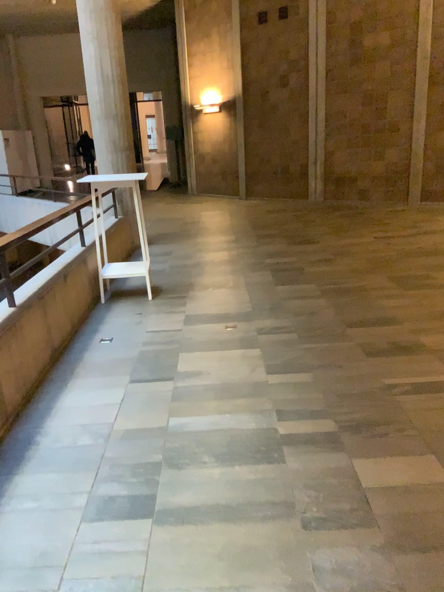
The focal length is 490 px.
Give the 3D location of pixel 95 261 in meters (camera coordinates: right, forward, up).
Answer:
(-1.21, 4.72, 0.27)

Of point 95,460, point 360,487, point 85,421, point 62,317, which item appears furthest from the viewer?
point 62,317

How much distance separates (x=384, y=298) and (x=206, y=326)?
1673 millimetres

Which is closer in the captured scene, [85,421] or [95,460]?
[95,460]

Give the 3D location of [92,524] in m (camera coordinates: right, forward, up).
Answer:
(-0.53, 2.04, -0.97)

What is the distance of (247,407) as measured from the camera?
2863 millimetres

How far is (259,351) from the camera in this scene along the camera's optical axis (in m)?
3.57

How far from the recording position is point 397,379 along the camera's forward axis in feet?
10.1

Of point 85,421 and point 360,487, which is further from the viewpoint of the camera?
point 85,421

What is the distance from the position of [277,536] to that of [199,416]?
0.97m

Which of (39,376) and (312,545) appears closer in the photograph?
(312,545)

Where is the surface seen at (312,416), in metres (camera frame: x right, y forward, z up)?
(0.50, 2.73, -0.70)

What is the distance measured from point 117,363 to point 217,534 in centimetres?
177

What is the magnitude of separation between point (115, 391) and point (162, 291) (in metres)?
1.97

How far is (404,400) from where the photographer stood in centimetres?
283

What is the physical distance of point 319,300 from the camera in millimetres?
4516

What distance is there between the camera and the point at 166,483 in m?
2.26

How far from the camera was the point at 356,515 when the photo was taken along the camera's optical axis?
2.01 meters

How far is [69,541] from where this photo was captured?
1.96m

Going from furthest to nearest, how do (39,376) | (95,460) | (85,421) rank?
(39,376), (85,421), (95,460)

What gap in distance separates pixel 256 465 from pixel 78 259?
267cm

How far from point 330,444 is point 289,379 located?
28.0 inches

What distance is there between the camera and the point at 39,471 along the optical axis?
238 centimetres
